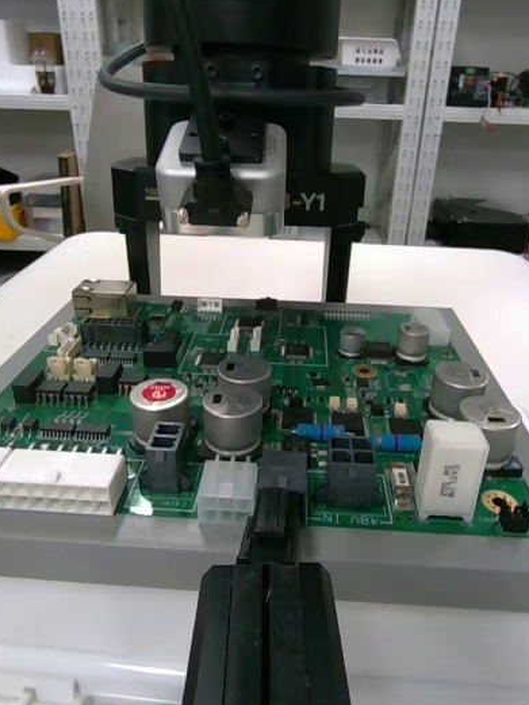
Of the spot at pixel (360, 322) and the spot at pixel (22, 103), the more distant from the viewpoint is the spot at pixel (22, 103).
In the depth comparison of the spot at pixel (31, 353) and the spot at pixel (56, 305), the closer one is the spot at pixel (31, 353).
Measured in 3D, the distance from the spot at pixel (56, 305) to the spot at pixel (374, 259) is 451 mm.
